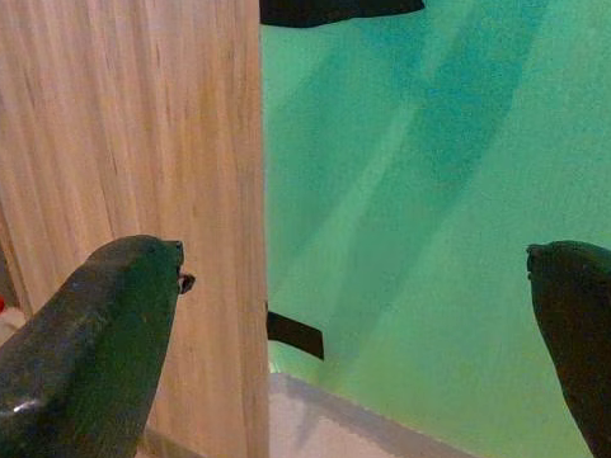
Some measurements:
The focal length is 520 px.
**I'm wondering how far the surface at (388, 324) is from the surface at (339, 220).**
50 millimetres.

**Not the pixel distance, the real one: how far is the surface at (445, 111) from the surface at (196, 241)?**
386 millimetres.

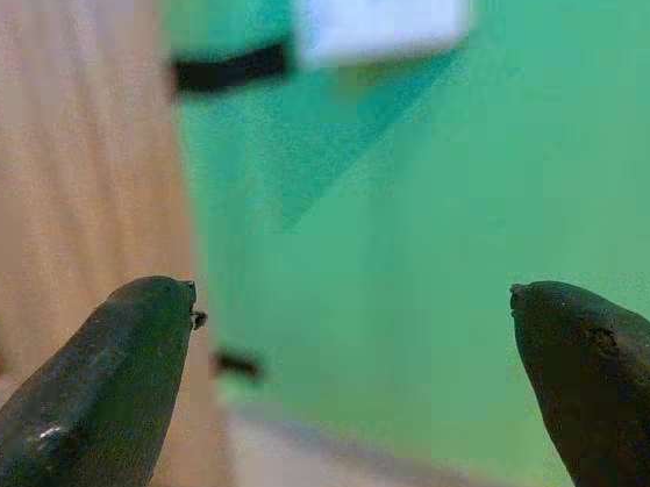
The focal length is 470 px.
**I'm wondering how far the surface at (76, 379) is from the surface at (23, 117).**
544 millimetres.

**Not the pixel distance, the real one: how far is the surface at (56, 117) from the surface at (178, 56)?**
357 millimetres.

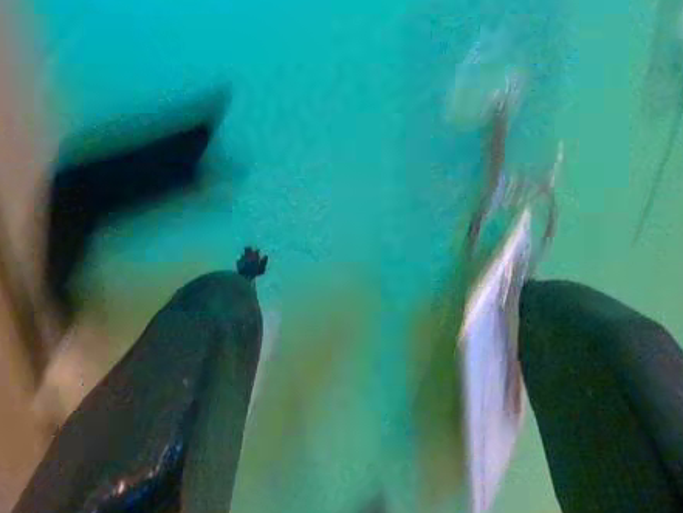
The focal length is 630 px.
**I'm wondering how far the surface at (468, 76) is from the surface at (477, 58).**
5 millimetres.

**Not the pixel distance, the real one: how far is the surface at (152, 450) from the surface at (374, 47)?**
97 millimetres.

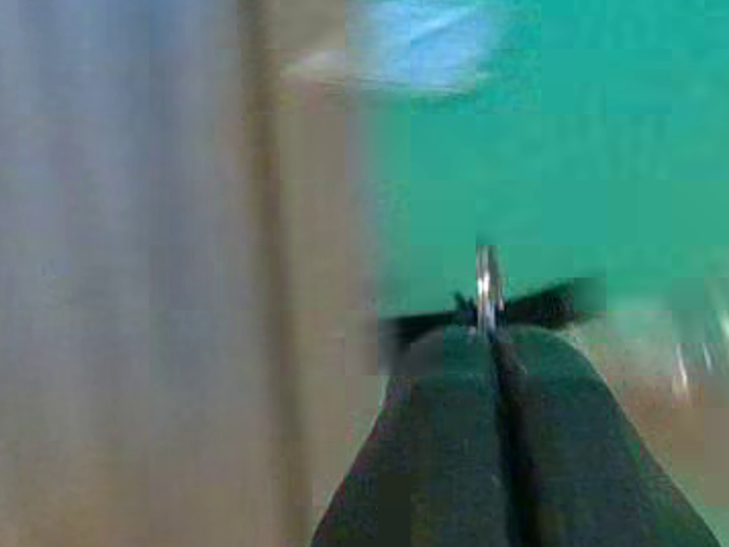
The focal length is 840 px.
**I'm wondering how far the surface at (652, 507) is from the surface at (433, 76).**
180 millimetres.

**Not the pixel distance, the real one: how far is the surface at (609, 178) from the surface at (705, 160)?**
35 millimetres.

